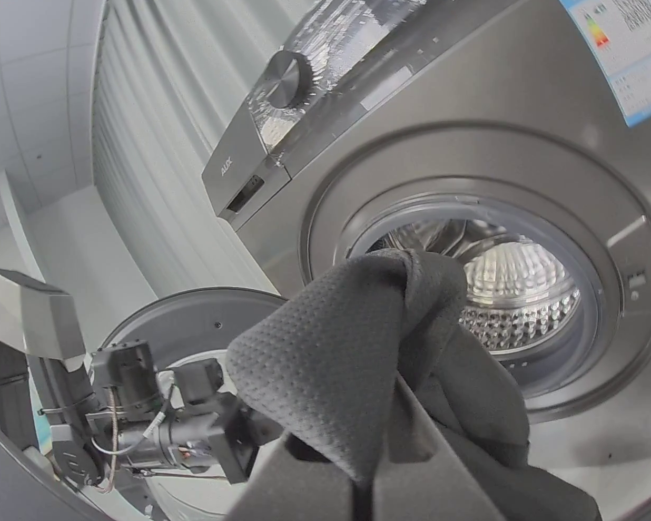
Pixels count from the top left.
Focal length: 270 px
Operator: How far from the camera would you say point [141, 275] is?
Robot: 354 cm
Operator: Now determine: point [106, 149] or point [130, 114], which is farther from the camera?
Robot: Point [106, 149]
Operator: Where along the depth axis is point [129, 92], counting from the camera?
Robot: 153 cm
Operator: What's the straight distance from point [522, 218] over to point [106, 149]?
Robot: 364 cm
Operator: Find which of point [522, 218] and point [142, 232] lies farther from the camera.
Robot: Point [142, 232]
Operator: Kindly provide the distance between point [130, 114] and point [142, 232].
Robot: 134 cm
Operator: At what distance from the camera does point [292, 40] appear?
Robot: 22 cm
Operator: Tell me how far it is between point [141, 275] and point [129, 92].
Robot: 270 cm
